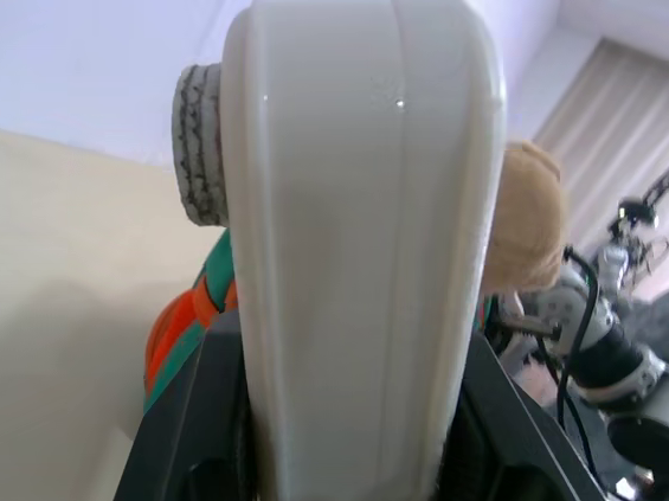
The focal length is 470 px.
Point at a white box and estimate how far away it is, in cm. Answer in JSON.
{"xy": [359, 273], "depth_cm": 5.7}
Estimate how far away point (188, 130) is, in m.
0.06
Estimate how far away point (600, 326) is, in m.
0.35
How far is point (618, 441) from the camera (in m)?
0.38
